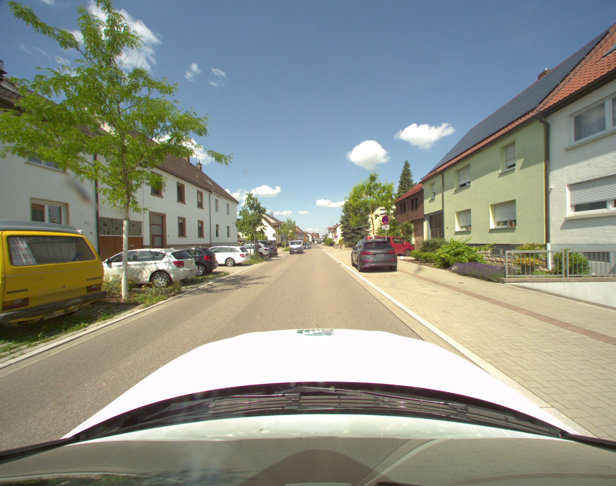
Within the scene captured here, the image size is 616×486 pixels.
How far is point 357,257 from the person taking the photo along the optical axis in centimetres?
1219

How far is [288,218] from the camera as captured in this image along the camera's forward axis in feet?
165

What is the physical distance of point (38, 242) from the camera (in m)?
4.36

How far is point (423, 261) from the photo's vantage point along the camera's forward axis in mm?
15814

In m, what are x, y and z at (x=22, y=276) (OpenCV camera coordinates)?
(-4.80, 0.58, 3.82)

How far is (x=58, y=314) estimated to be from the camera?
4309 millimetres

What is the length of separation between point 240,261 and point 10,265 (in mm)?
12545

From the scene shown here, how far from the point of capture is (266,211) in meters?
20.3

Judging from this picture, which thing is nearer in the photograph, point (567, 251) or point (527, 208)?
point (567, 251)

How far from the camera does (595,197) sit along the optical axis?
327 inches

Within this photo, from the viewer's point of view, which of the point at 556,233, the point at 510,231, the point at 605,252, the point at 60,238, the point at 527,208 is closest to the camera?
the point at 60,238

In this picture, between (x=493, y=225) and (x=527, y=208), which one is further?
(x=493, y=225)

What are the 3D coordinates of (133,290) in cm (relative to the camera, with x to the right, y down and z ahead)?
(-611, 166, 789)

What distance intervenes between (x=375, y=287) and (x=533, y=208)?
29.9 feet

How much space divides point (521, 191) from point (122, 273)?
1663 centimetres

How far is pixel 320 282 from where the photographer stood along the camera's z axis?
8.75 metres

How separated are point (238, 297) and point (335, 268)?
7.60 metres

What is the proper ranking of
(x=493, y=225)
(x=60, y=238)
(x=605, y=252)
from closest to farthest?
(x=60, y=238), (x=605, y=252), (x=493, y=225)

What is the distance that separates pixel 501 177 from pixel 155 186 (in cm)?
1641

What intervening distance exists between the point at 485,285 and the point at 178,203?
873 inches

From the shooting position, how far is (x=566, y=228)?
9255 millimetres

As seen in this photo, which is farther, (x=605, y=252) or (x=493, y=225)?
(x=493, y=225)

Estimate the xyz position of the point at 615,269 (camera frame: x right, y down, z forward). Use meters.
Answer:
(10.19, 0.94, 7.75)
